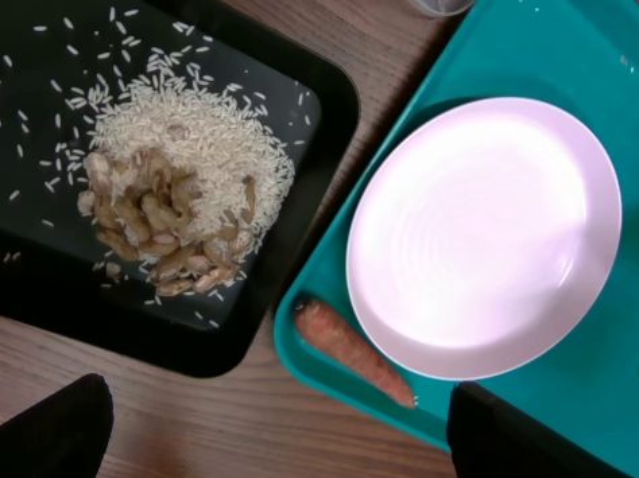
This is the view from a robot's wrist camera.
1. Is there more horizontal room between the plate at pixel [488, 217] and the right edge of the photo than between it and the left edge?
No
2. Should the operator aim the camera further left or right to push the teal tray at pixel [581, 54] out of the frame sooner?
Left
